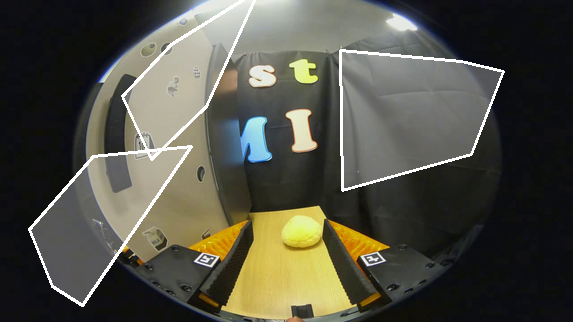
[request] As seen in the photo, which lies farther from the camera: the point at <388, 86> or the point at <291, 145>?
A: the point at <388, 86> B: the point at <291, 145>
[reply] B
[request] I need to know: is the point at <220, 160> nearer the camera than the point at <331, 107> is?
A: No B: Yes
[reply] B
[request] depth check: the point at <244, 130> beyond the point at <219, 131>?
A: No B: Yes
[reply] B
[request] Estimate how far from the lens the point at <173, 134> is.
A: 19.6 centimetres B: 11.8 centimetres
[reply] A
